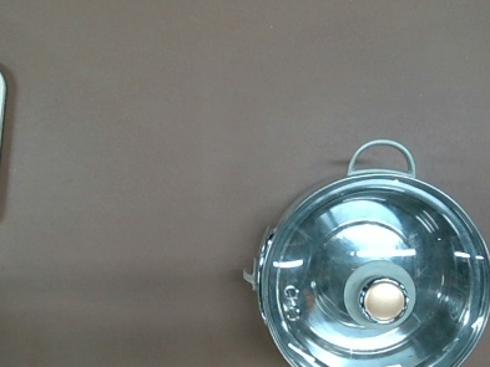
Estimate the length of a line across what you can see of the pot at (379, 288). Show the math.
Actual span ~ 24.2 cm
Opposite edges: (289, 364), (459, 208)
Span in pixels = sqrt((459 - 289)**2 + (364 - 208)**2) = 231 px
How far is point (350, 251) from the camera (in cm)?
60.7
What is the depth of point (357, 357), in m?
0.571
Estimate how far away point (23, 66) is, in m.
0.611
